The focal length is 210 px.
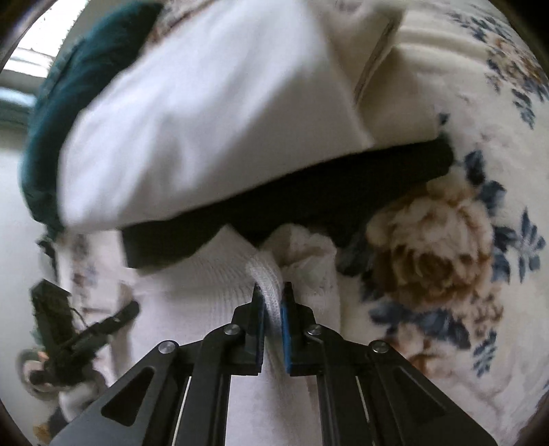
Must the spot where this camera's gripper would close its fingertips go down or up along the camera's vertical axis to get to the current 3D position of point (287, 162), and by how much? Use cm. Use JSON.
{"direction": "up", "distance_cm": 6.5}

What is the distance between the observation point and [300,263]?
0.13 m

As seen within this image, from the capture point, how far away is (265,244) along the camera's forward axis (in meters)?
0.14

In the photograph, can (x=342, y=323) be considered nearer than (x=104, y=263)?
Yes

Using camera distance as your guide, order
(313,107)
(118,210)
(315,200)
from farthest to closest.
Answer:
(315,200)
(118,210)
(313,107)

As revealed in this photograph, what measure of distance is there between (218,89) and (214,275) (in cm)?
13.9

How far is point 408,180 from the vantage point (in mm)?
115

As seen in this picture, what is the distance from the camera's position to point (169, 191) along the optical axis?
0.280ft

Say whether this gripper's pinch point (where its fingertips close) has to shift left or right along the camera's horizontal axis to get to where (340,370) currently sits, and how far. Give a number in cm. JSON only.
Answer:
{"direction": "right", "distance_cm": 2.1}

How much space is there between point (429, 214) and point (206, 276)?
7.09 inches

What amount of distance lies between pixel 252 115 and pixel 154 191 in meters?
0.06

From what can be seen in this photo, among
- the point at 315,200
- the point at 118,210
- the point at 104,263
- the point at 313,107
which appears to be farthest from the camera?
the point at 104,263

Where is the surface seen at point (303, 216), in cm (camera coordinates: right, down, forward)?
(2.0, -1.2, 13.5)

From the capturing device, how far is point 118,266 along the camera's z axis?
25.3 cm

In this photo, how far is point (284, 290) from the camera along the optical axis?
0.11 metres

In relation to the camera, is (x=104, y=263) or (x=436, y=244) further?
(x=104, y=263)

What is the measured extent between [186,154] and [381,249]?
0.13 metres

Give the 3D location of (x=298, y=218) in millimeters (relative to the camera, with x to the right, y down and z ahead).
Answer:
(17, -10, 137)

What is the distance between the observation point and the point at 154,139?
74mm

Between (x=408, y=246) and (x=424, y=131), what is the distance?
76mm

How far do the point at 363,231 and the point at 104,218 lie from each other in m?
0.17

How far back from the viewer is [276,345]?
10.3 cm

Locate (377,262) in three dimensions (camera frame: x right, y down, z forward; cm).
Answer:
(7.2, 2.0, 13.0)

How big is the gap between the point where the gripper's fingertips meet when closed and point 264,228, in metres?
0.04

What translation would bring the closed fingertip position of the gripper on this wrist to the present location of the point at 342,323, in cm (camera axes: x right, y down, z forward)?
(5.0, 2.8, 0.8)

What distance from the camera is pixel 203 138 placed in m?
0.07
